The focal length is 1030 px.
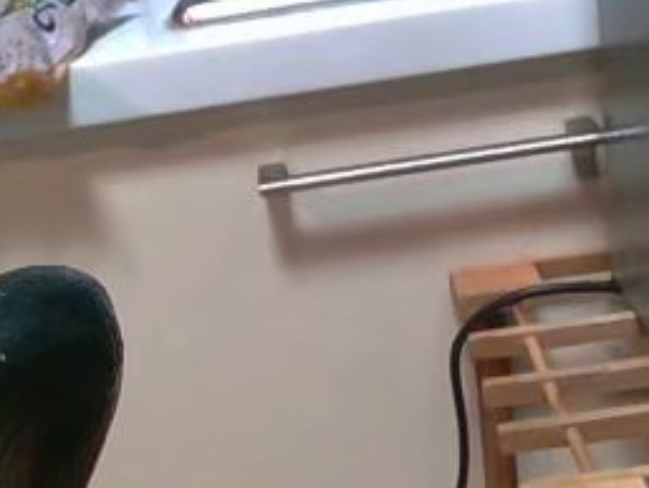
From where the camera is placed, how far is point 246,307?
2.062 ft

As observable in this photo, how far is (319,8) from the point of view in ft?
1.908

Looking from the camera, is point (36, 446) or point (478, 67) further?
point (478, 67)

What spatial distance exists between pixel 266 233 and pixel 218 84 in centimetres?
9.8

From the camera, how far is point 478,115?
58.1 cm

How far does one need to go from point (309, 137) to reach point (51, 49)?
0.149 meters

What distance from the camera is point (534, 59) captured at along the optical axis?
565 mm

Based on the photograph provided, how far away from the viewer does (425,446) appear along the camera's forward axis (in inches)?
26.46

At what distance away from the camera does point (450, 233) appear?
24.18 inches

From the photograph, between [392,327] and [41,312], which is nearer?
[41,312]

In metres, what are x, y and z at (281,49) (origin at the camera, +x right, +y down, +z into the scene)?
(-0.023, -0.105, 0.553)

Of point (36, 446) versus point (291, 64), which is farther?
point (291, 64)

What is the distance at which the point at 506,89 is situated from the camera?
575mm

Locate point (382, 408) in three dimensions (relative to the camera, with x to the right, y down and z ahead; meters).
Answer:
(0.038, 0.107, 0.660)

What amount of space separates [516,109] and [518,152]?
0.084 feet

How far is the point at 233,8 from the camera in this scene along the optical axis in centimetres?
59.5

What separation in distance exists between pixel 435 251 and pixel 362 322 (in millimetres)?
64

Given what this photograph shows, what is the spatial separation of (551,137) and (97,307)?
1.672ft

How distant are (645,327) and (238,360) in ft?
0.815

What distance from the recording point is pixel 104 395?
99mm

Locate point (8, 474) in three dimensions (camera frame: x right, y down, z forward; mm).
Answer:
(-23, 17, 75)
